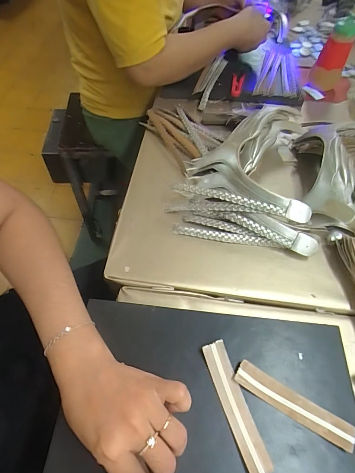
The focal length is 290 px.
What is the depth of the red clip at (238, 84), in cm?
60.6
